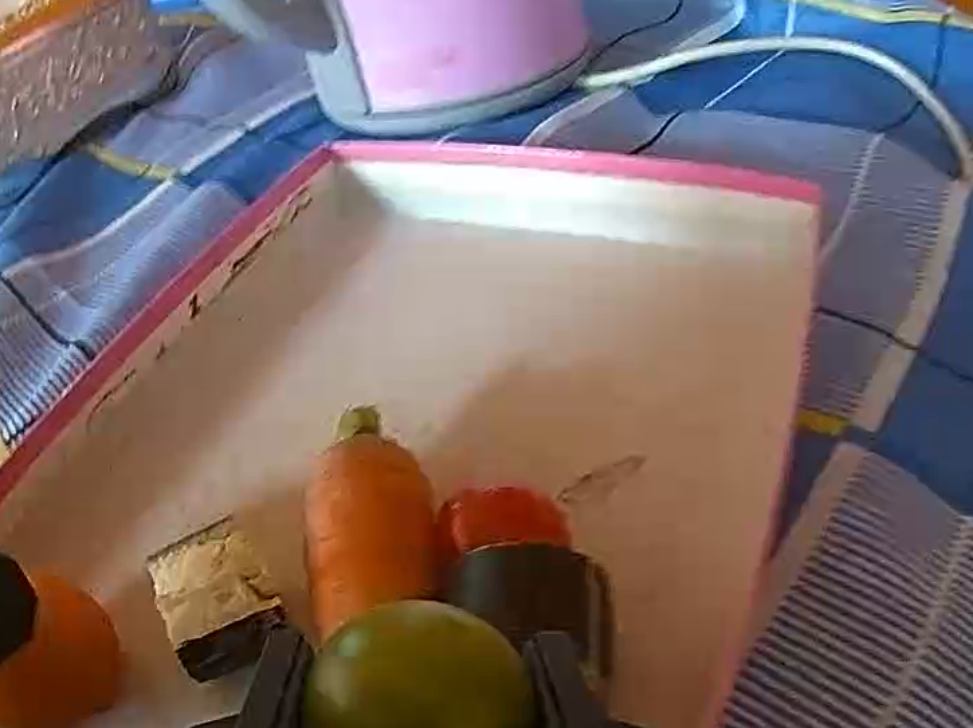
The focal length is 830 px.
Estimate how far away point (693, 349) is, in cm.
22.9
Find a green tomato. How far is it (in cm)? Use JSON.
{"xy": [418, 713], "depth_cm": 9.9}
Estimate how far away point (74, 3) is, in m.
0.445
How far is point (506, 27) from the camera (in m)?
0.336
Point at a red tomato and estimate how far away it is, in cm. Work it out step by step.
Position in the image: (502, 519)
Endpoints: (444, 522), (565, 514)
Span in pixels = sqrt((565 - 444)^2 + (522 - 514)^2) = 121 px
True span: about 2.6 cm
Depth = focal length * true span / span in pixels = 830 * 2.6 / 121 = 17.8 cm
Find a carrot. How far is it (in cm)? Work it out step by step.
Position in the image: (371, 526)
Endpoints: (306, 526), (439, 519)
Span in pixels = sqrt((439 - 306)^2 + (526 - 519)^2) = 133 px
True span: about 2.9 cm
Depth = focal length * true span / span in pixels = 830 * 2.9 / 133 = 18.1 cm
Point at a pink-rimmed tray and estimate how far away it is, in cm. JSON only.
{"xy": [569, 251], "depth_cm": 27.1}
